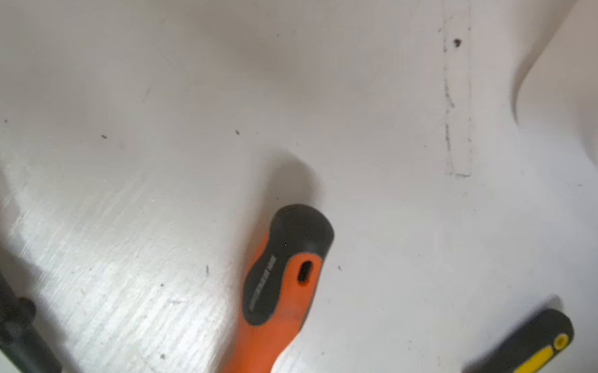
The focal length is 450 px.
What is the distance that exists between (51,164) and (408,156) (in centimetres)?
12.7

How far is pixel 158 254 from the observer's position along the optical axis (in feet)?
0.516

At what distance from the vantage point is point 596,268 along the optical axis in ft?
0.770

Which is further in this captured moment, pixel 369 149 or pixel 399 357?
pixel 399 357

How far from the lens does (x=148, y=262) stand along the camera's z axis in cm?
15.7

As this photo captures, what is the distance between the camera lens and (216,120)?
152 millimetres

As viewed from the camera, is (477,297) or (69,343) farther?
(477,297)

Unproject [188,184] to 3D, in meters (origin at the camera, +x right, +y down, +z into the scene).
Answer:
(-0.038, -0.001, 0.154)

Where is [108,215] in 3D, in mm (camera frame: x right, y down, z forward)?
(-62, 9, 149)

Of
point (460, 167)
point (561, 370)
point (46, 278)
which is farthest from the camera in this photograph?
point (561, 370)

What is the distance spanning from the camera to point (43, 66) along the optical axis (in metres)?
0.132

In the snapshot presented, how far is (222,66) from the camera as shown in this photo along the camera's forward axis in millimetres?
148

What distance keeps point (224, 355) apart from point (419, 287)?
8.7cm

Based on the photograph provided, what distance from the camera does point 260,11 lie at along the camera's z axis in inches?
5.81

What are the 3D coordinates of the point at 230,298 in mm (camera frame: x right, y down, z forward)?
(-26, 39, 171)

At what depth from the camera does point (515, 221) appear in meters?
0.208

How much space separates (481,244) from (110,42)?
0.554 feet

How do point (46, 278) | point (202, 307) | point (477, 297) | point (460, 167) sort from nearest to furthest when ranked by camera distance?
point (46, 278), point (202, 307), point (460, 167), point (477, 297)

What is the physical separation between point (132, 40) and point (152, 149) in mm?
32

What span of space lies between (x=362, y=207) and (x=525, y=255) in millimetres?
93

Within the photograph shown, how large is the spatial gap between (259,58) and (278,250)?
2.38 inches

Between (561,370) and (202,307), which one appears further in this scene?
(561,370)

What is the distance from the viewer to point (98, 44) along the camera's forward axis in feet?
0.443
